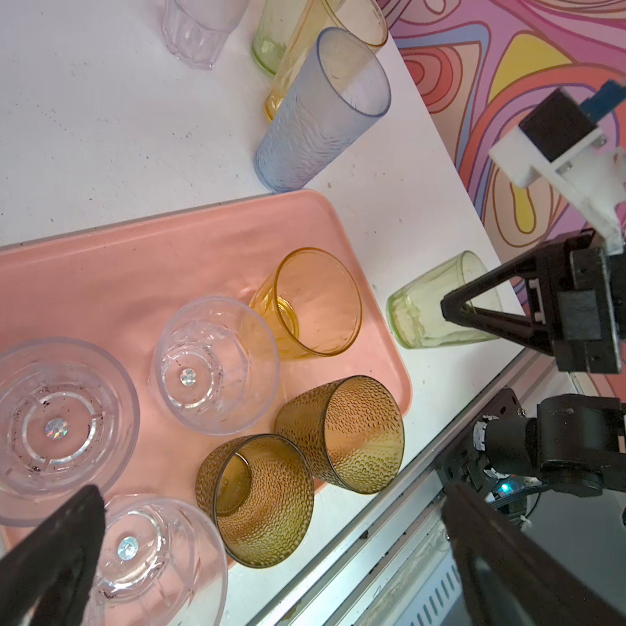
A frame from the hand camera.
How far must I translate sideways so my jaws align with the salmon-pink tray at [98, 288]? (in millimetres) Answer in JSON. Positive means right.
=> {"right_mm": -140}
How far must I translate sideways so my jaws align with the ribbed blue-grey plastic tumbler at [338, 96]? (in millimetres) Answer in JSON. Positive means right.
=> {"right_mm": 53}
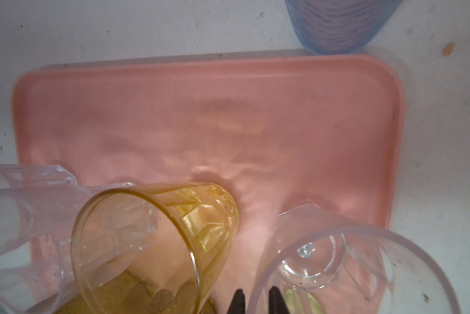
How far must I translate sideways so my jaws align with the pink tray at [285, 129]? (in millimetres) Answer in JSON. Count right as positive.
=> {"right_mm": 23}
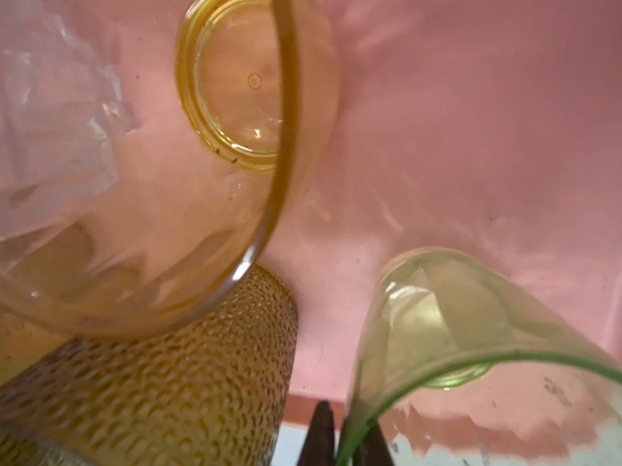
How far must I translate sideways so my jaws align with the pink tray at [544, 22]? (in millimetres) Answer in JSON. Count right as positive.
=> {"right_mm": 65}
